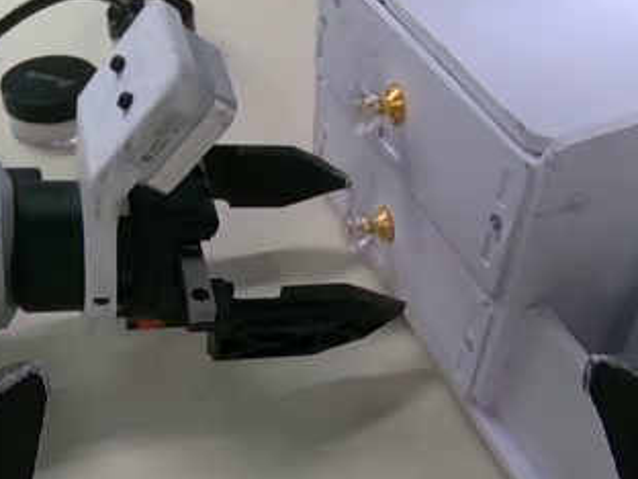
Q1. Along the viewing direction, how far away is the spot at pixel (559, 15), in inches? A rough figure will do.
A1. About 11 in

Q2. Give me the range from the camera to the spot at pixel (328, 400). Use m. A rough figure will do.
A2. About 0.30 m

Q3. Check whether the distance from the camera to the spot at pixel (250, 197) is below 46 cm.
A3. Yes

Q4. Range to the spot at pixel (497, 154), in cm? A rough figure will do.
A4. About 23 cm

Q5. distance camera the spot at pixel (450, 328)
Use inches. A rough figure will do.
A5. About 11 in

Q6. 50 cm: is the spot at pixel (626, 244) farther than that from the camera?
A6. No

